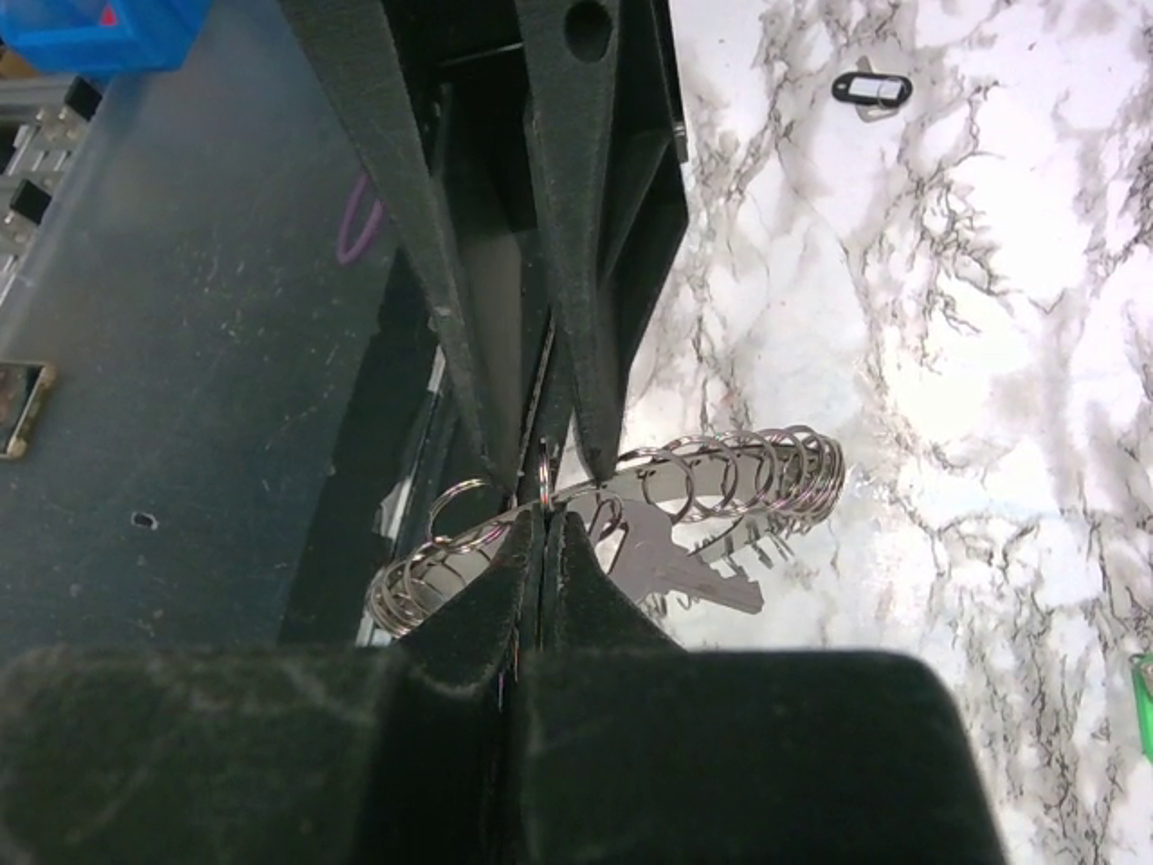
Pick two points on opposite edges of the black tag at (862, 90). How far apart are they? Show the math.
Real size ≈ 4.7 cm
Opposite edges: (833, 90), (912, 90)
Size in the image = 912 - 833 = 79 px
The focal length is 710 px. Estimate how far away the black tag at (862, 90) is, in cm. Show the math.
Distance = focal length × real size / size in the image = 710 × 4.7 / 79 = 42.2 cm
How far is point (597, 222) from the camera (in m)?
0.131
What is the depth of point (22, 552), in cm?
50.2
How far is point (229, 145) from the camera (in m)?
0.597
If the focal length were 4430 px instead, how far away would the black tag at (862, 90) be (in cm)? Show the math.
Distance = focal length × real size / size in the image = 4430 × 4.7 / 79 = 263.6 cm
